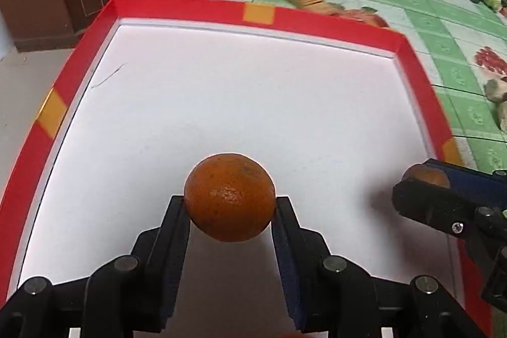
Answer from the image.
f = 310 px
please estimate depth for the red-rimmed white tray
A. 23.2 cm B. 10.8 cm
A. 23.2 cm

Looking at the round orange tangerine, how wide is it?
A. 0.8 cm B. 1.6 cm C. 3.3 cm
C. 3.3 cm

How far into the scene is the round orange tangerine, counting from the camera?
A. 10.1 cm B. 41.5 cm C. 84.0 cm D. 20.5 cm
A. 10.1 cm

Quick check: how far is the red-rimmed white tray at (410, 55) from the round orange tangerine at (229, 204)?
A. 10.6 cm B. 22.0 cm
B. 22.0 cm

